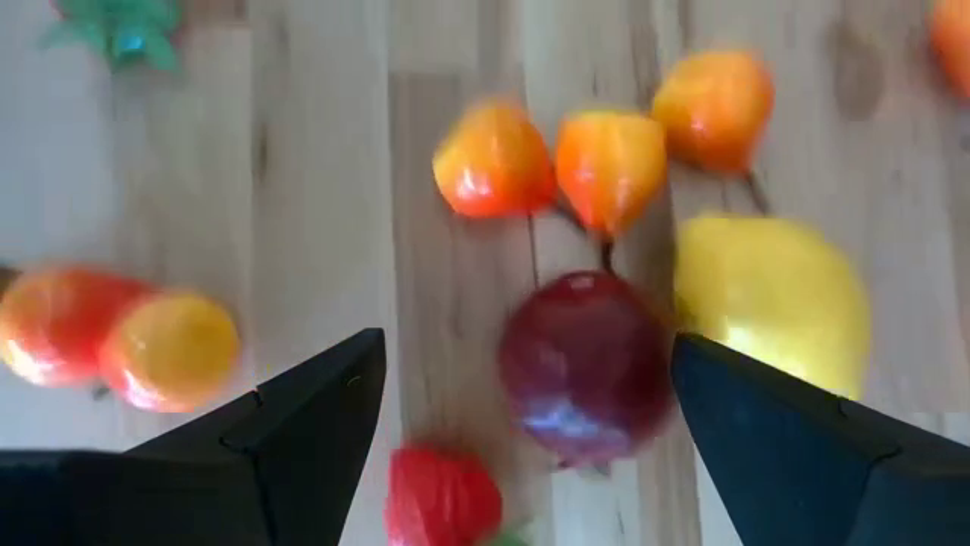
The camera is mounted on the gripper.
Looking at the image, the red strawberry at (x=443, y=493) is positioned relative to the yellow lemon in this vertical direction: down.
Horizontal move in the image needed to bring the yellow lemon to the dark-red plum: left.
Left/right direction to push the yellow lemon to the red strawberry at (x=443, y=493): left.
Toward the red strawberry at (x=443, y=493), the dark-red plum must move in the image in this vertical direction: down.
